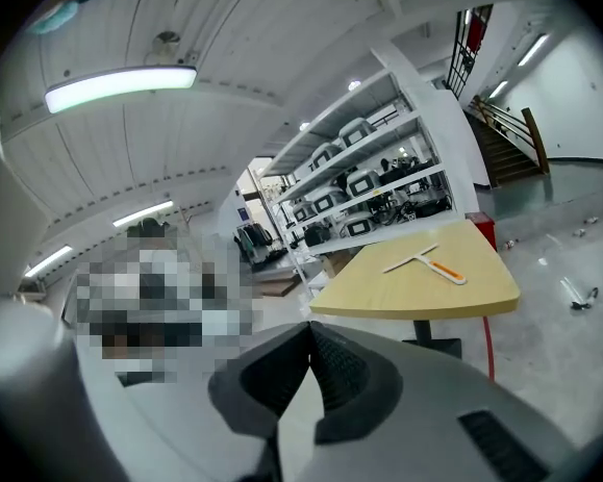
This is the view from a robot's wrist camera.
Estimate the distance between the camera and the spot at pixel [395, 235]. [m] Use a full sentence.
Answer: The estimated depth of the spot at pixel [395, 235] from the camera is 1.24m.
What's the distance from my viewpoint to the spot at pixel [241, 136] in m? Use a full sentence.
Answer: Along the camera's viewing axis, the spot at pixel [241, 136] is 2.42m out.
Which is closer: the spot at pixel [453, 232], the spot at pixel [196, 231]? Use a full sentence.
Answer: Between the spot at pixel [196, 231] and the spot at pixel [453, 232], the nearer to the camera turns out to be the spot at pixel [453, 232].
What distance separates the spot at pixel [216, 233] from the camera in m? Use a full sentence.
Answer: From the viewpoint of this photo, the spot at pixel [216, 233] is 4.48m away.
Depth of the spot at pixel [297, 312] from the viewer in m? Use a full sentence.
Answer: The distance between the lens and the spot at pixel [297, 312] is 1.97m.
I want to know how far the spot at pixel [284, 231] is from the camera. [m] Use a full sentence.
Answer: The camera is separated from the spot at pixel [284, 231] by 2.13m.
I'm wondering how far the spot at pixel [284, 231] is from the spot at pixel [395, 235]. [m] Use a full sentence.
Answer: The spot at pixel [395, 235] and the spot at pixel [284, 231] sit about 1.37m from each other.
